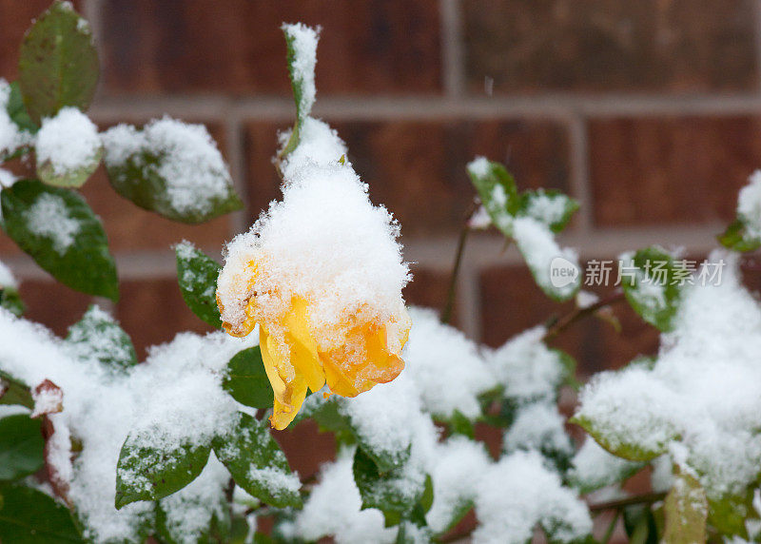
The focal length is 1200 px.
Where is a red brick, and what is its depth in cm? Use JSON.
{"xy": [425, 163], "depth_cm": 73.7}
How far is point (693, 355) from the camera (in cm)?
44.6
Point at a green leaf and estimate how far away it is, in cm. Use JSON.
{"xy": [170, 173], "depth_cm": 43.2}
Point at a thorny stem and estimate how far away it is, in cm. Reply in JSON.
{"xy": [457, 267], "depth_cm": 48.8}
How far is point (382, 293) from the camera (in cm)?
29.9
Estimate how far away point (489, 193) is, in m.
0.470
